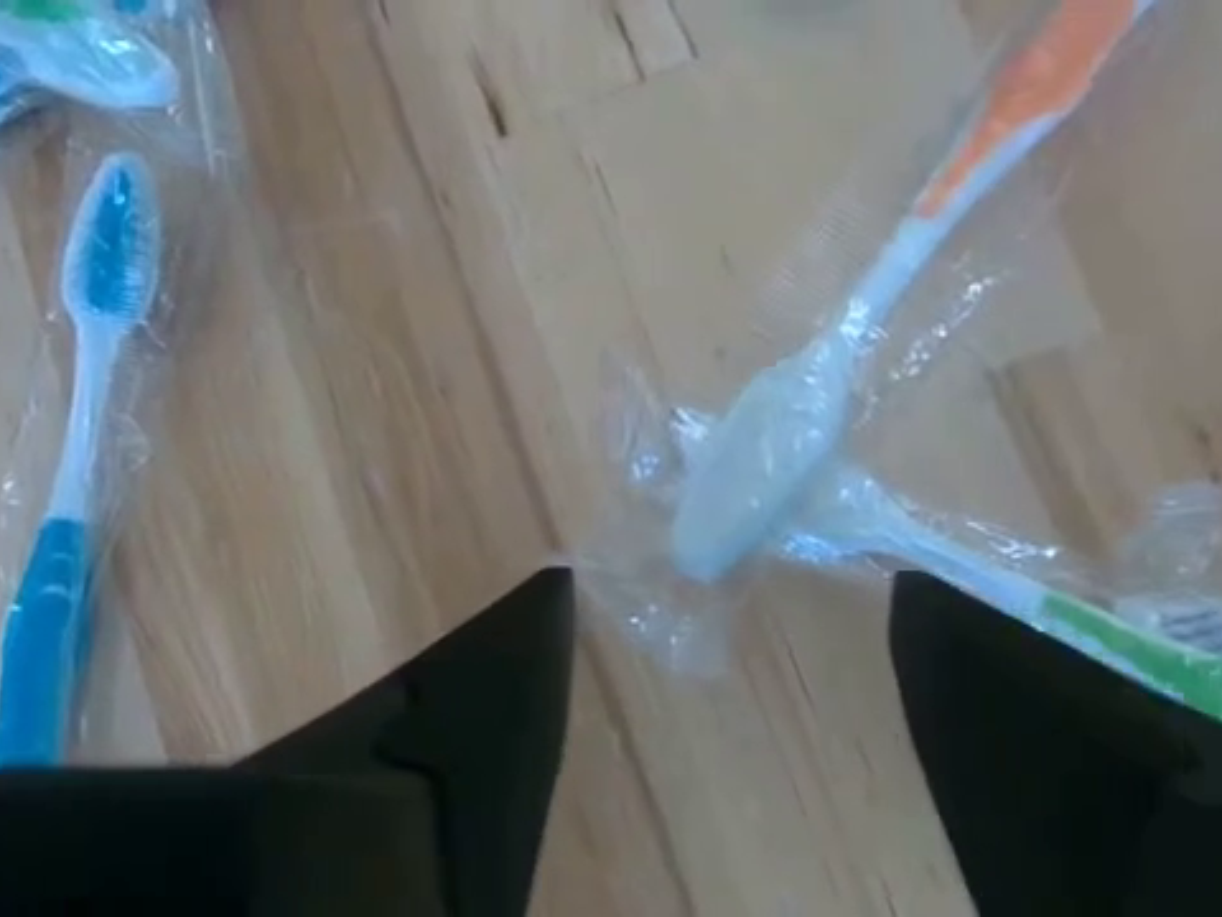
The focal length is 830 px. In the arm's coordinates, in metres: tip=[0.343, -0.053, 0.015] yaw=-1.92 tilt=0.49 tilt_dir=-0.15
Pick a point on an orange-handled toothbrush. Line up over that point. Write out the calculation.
Orange-handled toothbrush: at (859, 332)
Going straight down, the gripper lands at: (735, 595)
Error right in the picture ~ 0.021 m
Error up in the picture ~ 0.043 m
Picture right, in the arm's axes = (cos(yaw), sin(yaw)) = (cos(-1.92), sin(-1.92)) = (-0.342, -0.940)
Picture up, in the arm's axes = (-sin(yaw), cos(yaw)) = (0.940, -0.342)
Move = error right * picture right + error up * picture up = 0.021 * (-0.342, -0.940) + 0.043 * (0.940, -0.342) = (0.033, -0.034) m
Target = tip + move = (0.343, -0.053) + (0.033, -0.034) = (0.376, -0.087) m
Length of the move = sqrt(0.033**2 + (-0.034)**2) = 0.047 m
Lined up before moving (within 0.02 m)? 0.047 >= 0.02, so no
